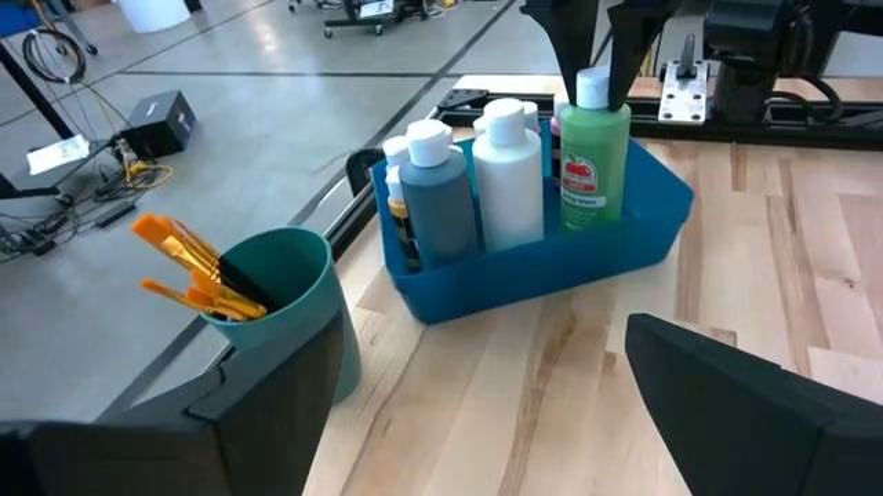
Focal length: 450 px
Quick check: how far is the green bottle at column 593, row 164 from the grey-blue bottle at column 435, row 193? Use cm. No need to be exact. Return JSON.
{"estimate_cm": 12}
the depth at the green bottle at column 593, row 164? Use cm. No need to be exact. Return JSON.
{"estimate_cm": 33}
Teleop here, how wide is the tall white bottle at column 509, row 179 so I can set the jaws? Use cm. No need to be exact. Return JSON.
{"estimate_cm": 5}
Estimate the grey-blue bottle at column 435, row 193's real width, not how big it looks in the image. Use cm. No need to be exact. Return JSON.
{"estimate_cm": 5}
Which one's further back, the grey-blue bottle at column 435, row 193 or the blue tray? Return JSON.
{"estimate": "blue tray"}
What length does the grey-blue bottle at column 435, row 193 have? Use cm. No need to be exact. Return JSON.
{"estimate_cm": 10}
